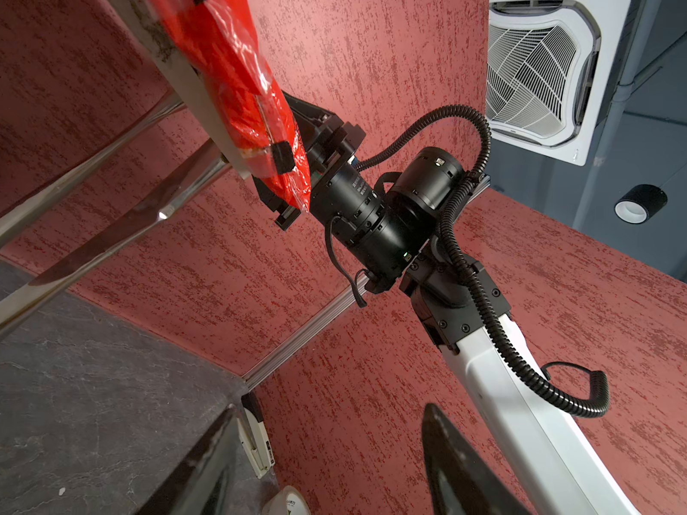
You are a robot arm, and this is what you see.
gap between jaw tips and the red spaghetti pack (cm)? 12.7 cm
